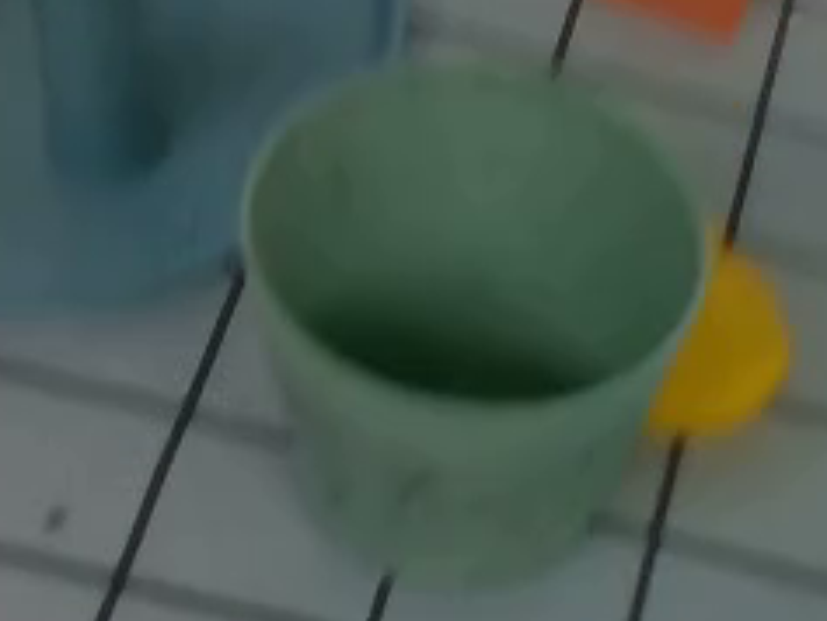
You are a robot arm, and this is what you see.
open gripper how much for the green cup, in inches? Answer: 2.9 inches.
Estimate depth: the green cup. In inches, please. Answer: 15.6 inches.
